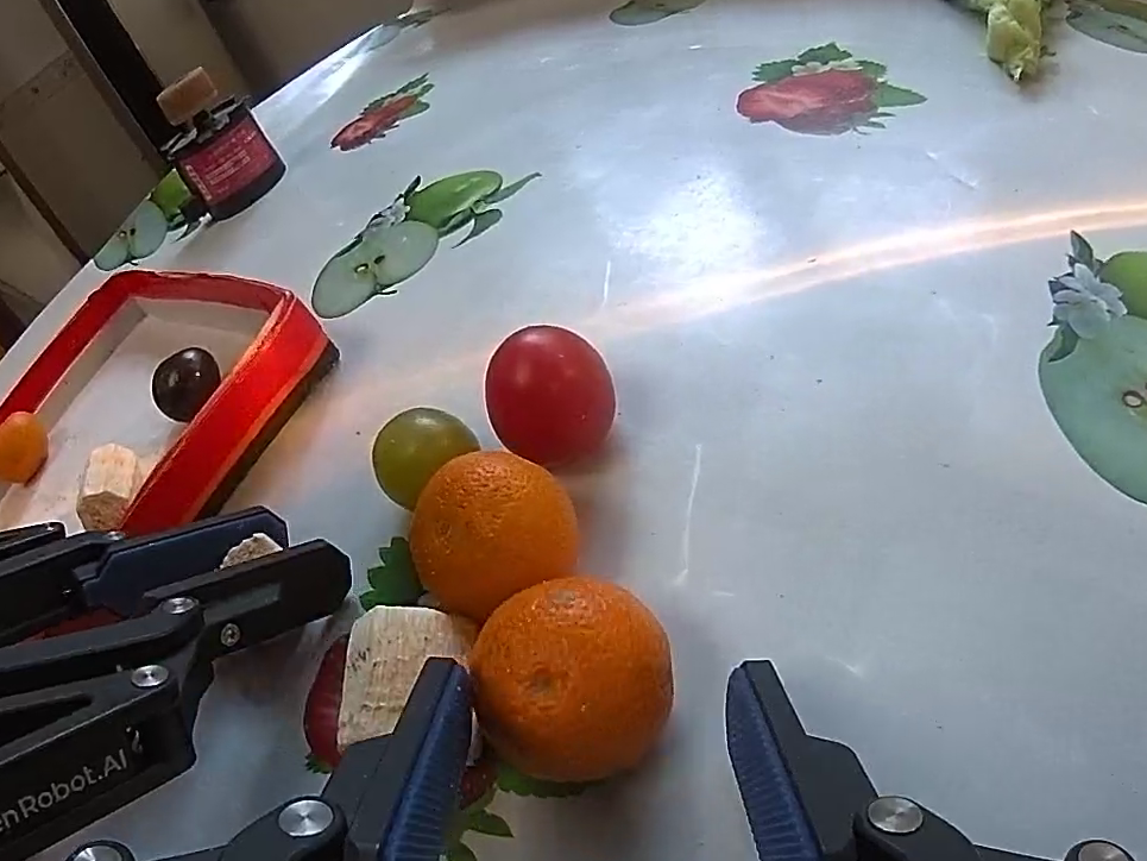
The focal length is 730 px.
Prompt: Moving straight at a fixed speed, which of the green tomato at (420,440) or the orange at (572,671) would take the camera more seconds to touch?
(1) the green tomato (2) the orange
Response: (1) the green tomato

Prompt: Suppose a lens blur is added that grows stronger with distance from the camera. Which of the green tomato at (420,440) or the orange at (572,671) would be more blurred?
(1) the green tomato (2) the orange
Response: (1) the green tomato

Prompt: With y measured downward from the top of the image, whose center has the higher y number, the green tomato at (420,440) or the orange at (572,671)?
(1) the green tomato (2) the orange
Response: (2) the orange

